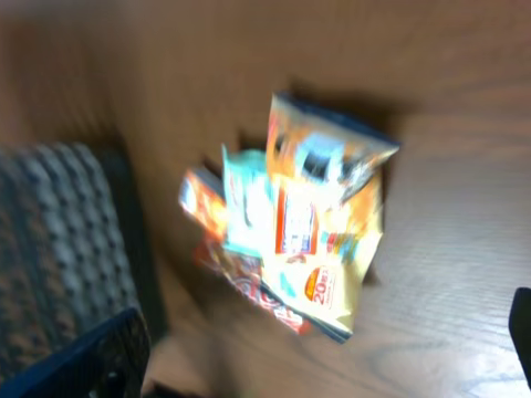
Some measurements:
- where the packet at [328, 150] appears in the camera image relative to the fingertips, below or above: above
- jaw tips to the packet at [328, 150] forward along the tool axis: 20.7 centimeters
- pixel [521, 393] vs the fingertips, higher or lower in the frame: lower
